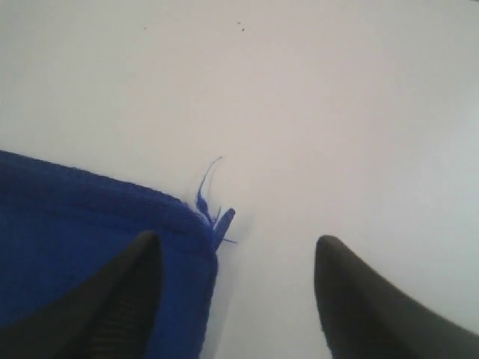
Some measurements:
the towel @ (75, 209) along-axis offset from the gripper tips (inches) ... 2.1
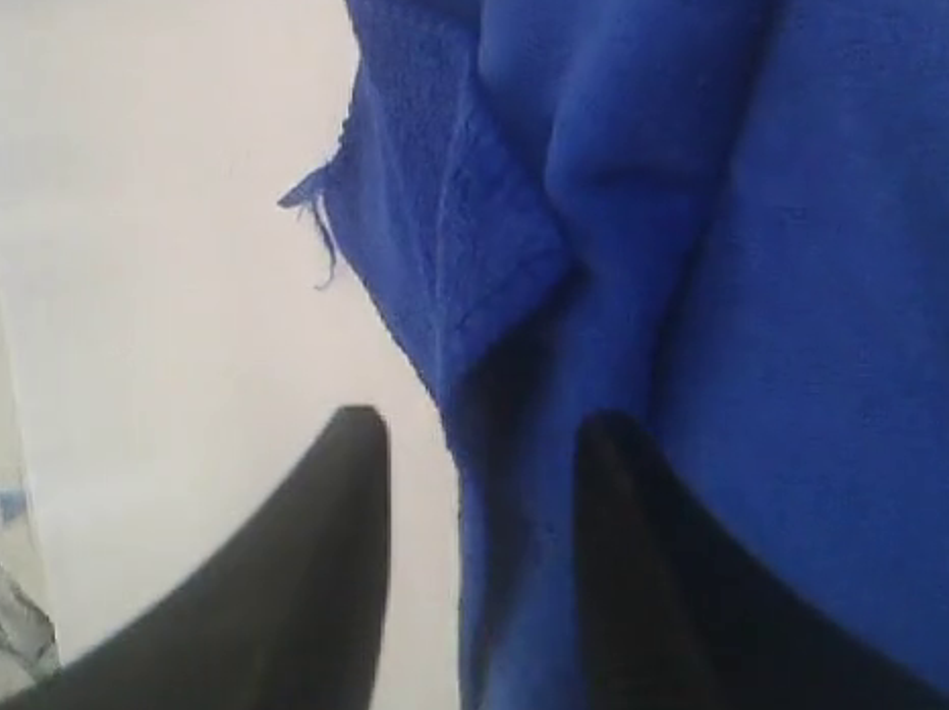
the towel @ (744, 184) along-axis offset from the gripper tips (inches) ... 1.5
